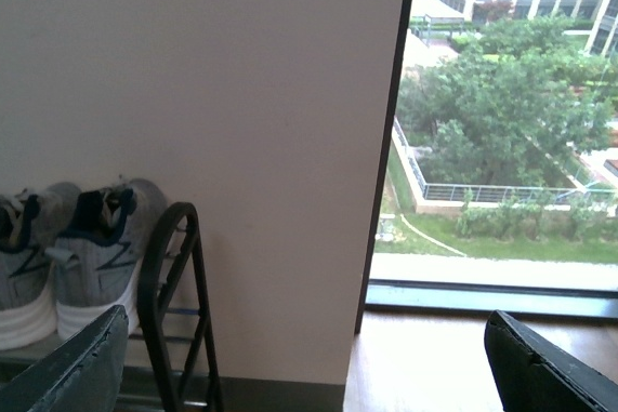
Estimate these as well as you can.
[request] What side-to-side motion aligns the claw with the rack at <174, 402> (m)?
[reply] 0.107 metres to the left
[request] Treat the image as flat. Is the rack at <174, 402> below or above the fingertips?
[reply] below
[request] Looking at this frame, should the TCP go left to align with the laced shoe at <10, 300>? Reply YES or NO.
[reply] YES
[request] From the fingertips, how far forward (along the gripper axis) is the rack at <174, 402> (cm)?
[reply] 20.9 centimetres
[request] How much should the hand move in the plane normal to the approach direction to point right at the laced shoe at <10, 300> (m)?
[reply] 0.263 metres to the left / 0.201 metres down
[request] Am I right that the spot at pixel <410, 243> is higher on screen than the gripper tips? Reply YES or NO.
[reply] YES
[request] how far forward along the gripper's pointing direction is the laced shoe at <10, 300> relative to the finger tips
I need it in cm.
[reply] 24.5 centimetres
